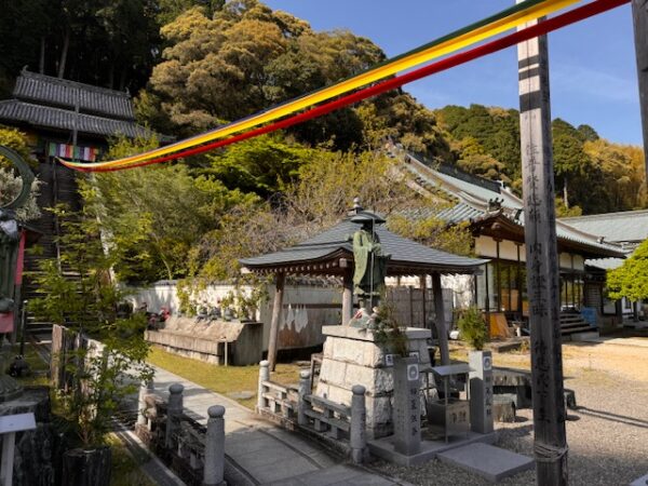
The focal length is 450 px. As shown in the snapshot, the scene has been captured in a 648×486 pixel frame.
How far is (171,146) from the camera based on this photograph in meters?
5.22

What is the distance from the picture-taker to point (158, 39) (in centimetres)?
3991

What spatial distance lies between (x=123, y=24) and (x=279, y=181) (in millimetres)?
24778

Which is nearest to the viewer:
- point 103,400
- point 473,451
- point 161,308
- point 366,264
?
point 103,400

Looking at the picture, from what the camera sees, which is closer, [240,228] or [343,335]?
[343,335]

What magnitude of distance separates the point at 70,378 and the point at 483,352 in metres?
6.81

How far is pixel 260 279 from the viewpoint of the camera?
43.3 feet

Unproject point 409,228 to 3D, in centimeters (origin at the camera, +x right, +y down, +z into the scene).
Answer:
(311, -53, 1614)

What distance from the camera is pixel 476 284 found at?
18.0 metres

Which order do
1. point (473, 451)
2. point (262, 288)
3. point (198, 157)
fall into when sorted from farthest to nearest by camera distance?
point (198, 157)
point (262, 288)
point (473, 451)

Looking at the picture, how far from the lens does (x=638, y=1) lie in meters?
2.18

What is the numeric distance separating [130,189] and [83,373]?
606 inches

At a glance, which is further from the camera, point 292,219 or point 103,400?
point 292,219

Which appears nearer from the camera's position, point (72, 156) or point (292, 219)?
point (292, 219)

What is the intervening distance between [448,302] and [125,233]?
46.6 ft

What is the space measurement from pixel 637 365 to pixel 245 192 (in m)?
18.8

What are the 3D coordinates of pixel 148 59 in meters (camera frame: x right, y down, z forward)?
(-15.69, -16.36, 39.88)

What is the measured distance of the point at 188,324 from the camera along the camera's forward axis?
14.3 m

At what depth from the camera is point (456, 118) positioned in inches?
1999

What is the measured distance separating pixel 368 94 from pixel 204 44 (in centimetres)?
2908

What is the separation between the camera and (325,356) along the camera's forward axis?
764cm

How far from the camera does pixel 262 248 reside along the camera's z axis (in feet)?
54.3

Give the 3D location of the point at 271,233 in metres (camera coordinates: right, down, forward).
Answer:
(-1.98, -0.35, 16.83)
